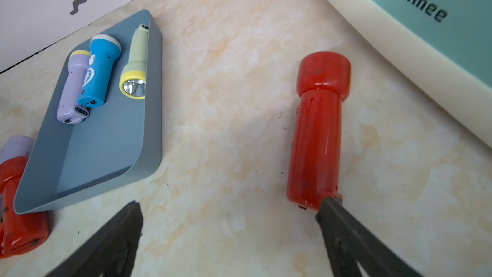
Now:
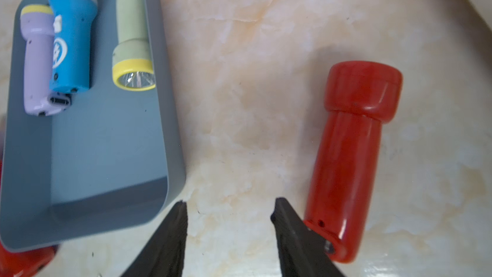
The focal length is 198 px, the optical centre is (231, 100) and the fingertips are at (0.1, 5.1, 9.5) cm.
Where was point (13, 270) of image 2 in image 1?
[15, 235]
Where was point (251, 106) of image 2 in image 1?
[214, 101]
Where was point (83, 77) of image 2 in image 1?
[101, 93]
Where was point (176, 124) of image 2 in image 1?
[159, 119]
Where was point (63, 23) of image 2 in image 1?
[95, 58]
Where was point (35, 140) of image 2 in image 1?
[57, 140]
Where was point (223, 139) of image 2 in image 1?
[192, 127]
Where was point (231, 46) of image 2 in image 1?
[205, 65]
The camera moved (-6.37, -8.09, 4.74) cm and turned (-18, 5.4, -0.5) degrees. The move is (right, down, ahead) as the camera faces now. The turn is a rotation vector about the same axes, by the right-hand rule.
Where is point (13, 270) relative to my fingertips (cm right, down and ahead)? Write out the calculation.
Match in image 1: (15, 235)
Lens distortion: small
Without the rotation = (15, 235) rotated by (18, -5.4, 0.5) degrees = (7, 165)
Disparity in y = 165 − 270 = -105 px
Pixels from centre = 165 − 100 = 65 px
Depth = (focal length × move down − pixels from centre × move ahead) ÷ disparity = (198 × (-8.09) − 65 × 4.74) ÷ (-105) = (-1601.82 − 308.1) ÷ (-105) = -1909.92 ÷ (-105) = 18.2 cm
Right of the camera ≈ -20.0 cm
Down from the camera ≈ 14.6 cm
Offset = (right, down, depth) − fingertips = (-20.0, 14.6, 18.2) − (0.1, 5.1, 9.5) = (-20.1, 9.5, 8.7) cm
If I closed now, would that point be between the fingertips? no
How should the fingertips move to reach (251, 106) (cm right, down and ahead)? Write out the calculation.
Match in image 1: (214, 101)
Lens distortion: small
Without the rotation = (214, 101) rotated by (18, -5.4, 0.5) degrees = (194, 36)
Disparity in y = 36 − 106 = -70 px
Pixels from centre = 36 − 100 = -64 px
Depth = (focal length × move down − pixels from centre × move ahead) ÷ disparity = (198 × (-8.09) − (-64) × 4.74) ÷ (-70) = (-1601.82 − (-303.36)) ÷ (-70) = -1298.46 ÷ (-70) = 18.5 cm
Right of the camera = (x − centre x) × depth ÷ focal length = (251 − 231) × 18.5 ÷ 198 = 1.9 cm
Down from the camera = (y − centre y) × depth ÷ focal length = (106 − 100) × 18.5 ÷ 198 = 0.6 cm
Offset = (right, down, depth) − fingertips = (1.9, 0.6, 18.5) − (0.1, 5.1, 9.5) = (1.8, -4.5, 9.0) cm
If I closed now, would that point be between the fingertips? no
